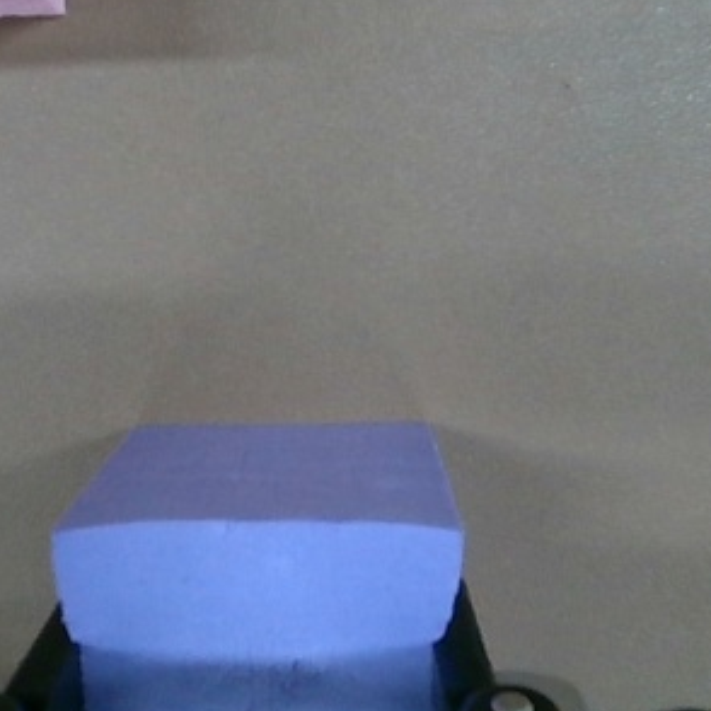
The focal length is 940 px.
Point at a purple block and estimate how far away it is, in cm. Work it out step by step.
Location: (216, 542)
Opposite edges: (54, 545), (460, 540)
Apparent size = √((460 − 54)² + (545 − 540)²) = 406 px
Real size ≈ 5.6 cm
Depth = focal length × real size / apparent size = 940 × 5.6 / 406 = 13.0 cm
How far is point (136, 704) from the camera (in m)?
0.132
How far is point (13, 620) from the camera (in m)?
0.193
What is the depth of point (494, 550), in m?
0.192
